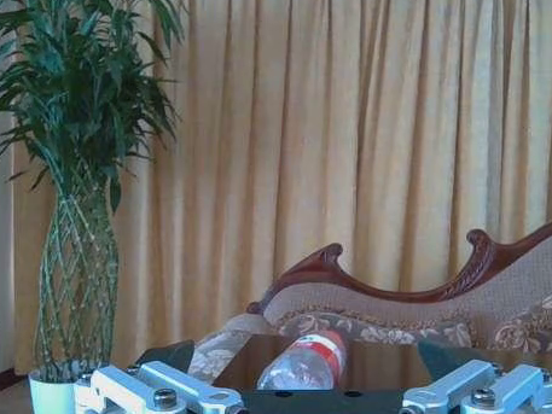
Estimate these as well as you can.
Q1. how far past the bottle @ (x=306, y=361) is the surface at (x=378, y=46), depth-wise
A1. 1.98 m.

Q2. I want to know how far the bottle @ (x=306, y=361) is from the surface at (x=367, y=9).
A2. 2.34 m.

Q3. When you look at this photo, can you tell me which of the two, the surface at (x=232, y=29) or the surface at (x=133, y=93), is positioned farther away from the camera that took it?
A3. The surface at (x=232, y=29).

